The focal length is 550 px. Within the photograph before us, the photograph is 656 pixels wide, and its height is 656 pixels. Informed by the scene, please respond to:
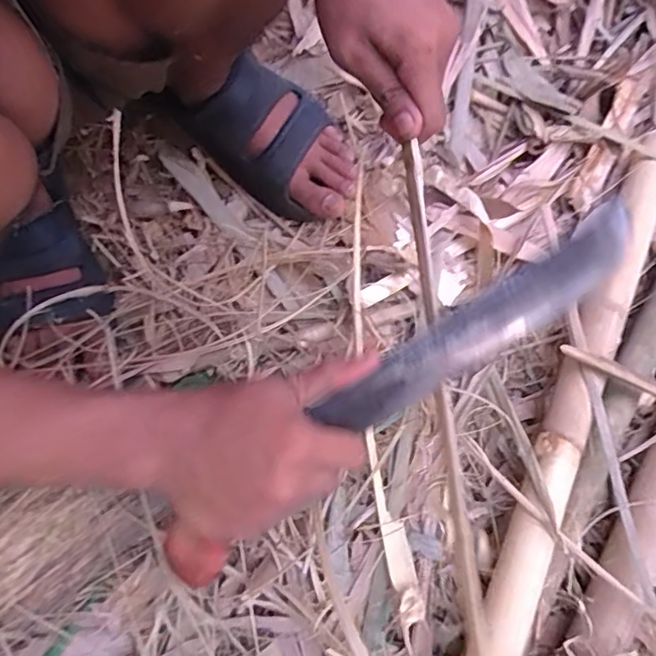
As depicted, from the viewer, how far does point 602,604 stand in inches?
19.56

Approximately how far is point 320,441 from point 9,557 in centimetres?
28.3

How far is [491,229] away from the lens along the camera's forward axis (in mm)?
571

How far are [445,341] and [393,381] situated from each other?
3.8 centimetres

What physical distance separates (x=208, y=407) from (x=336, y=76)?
432 mm

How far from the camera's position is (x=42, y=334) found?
1.734 ft

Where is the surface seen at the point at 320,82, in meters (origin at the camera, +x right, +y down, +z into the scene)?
(-0.008, -0.272, 0.611)

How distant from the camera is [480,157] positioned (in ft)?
1.965

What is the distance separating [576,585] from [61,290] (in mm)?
562

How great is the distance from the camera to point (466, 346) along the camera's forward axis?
313 millimetres

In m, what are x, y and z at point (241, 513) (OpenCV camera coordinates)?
(-0.048, 0.104, 0.309)

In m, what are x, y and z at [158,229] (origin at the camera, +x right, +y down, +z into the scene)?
(-0.172, -0.101, 0.560)

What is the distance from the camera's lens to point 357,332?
53.8cm

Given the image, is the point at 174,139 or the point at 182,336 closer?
the point at 182,336

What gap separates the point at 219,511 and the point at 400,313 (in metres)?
0.324

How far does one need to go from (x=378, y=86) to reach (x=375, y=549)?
0.415 meters

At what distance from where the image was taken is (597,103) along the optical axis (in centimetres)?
63.6

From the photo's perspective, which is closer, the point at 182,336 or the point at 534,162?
the point at 182,336

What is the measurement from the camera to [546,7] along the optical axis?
2.003ft

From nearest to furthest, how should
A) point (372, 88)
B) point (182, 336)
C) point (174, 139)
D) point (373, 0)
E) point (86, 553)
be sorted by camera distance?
1. point (373, 0)
2. point (372, 88)
3. point (86, 553)
4. point (182, 336)
5. point (174, 139)

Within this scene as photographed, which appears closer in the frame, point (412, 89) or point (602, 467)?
point (412, 89)

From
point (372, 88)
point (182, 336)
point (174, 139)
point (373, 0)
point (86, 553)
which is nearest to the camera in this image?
point (373, 0)

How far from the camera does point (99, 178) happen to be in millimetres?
568
